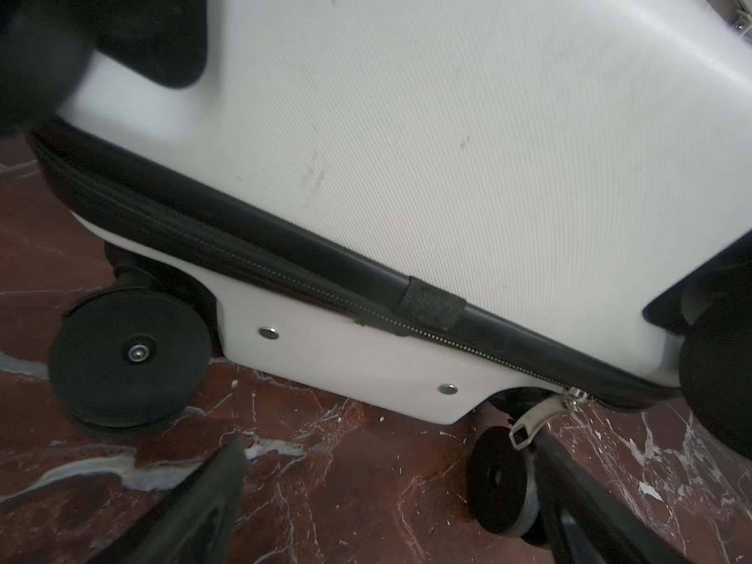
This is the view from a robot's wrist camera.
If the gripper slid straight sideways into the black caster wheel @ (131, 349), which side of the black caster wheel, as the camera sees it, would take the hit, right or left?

right

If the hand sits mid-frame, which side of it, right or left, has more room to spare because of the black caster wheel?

right

